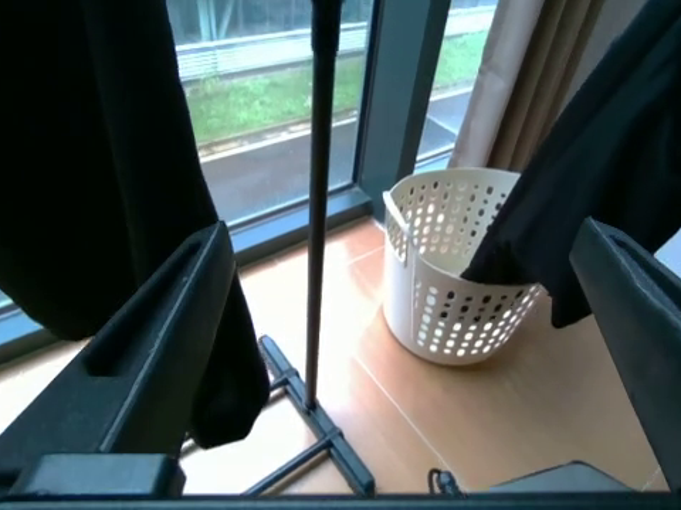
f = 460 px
closer to camera (the surface at [257, 140] vs the surface at [541, 424])	surface at [541, 424]
closer to camera (the surface at [593, 410] vs the surface at [528, 347])	surface at [593, 410]
d(the surface at [292, 101], the surface at [593, 410]) (meters)	0.993
